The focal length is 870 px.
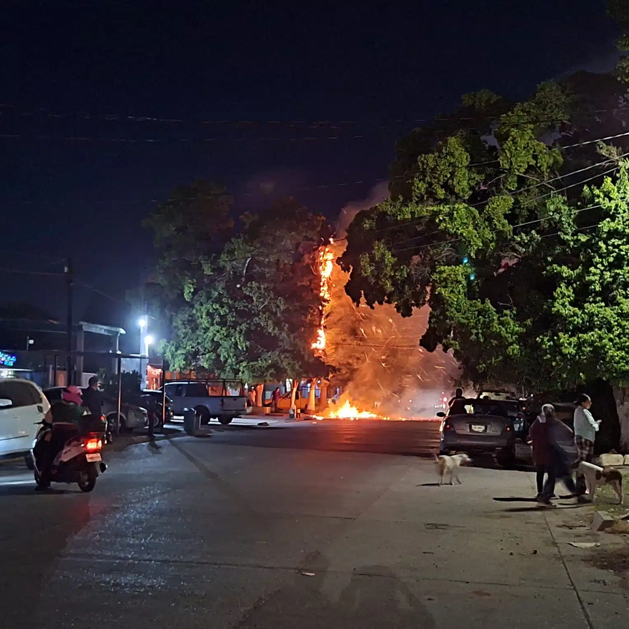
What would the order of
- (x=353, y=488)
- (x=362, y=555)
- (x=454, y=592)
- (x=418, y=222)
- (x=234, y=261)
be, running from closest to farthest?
(x=454, y=592) → (x=362, y=555) → (x=353, y=488) → (x=418, y=222) → (x=234, y=261)

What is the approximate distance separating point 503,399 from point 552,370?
32.6ft

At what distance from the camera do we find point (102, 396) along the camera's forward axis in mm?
29500

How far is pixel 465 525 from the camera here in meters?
11.9

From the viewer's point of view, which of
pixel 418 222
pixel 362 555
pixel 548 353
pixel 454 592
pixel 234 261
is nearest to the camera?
pixel 454 592

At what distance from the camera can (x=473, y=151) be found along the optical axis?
2508 cm

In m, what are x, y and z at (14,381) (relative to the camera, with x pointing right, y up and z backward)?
(-5.77, -1.30, -16.75)

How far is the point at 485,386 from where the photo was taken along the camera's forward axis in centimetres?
5081

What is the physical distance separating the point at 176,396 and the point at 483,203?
18.2 m

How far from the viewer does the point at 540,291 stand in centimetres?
2348

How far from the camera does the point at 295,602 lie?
7.32m

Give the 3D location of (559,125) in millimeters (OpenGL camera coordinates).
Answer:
(6805, 5259, -24203)

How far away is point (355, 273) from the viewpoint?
27.7 metres

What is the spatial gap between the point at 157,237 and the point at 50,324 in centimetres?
1258

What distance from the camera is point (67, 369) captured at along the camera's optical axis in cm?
3212

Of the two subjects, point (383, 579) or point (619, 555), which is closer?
point (383, 579)

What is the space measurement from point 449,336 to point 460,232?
3.57m

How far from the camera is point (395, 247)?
26297 millimetres

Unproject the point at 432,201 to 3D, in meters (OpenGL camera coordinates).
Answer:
(3.38, 3.24, -24.95)

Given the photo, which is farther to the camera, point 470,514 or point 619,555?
point 470,514

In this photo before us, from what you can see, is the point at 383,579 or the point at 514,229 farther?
the point at 514,229

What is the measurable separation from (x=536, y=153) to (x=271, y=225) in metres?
26.9

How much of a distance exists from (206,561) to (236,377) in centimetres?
3935
